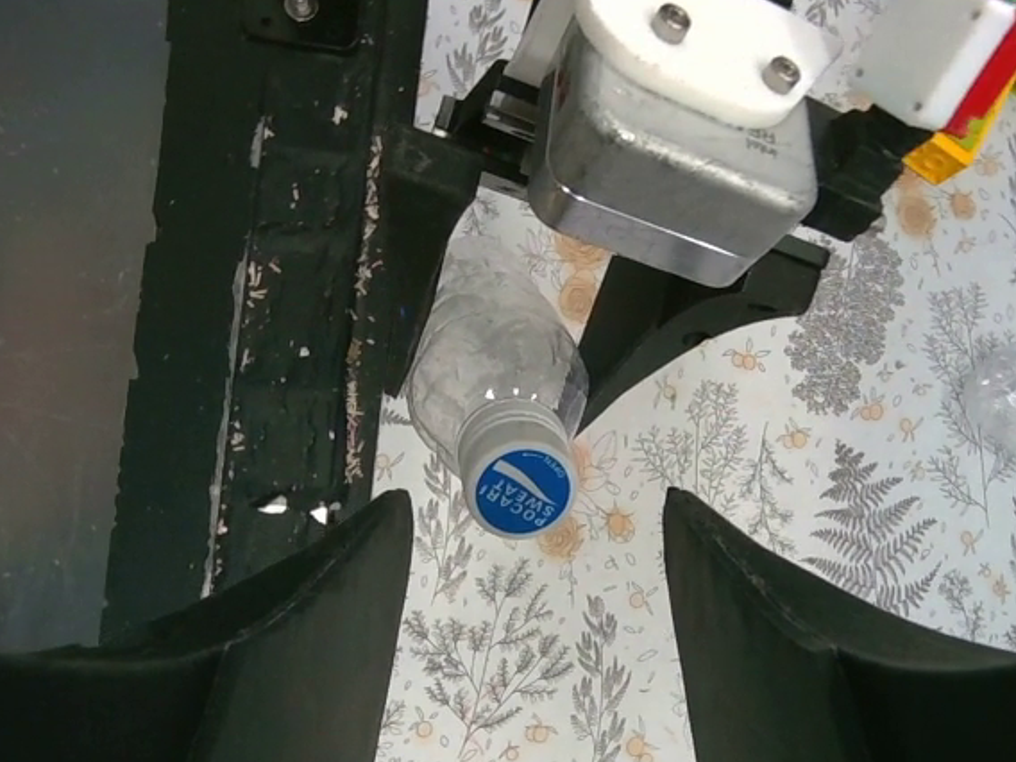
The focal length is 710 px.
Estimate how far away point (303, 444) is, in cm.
41.8
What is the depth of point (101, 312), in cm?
40.2
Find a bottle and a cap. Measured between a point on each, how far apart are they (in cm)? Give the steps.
Bottle: at (498, 380), depth ≈ 20.8 cm
Cap: at (514, 451), depth ≈ 17.6 cm
Gap in the image plane ≈ 2.0 cm
Depth gap = 20.8 − 17.6 = 3.2 cm
Straight-line distance = √(gap in the image plane² + depth gap²) = √(2.0² + 3.2²) = 3.8 cm
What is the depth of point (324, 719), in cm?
9.0
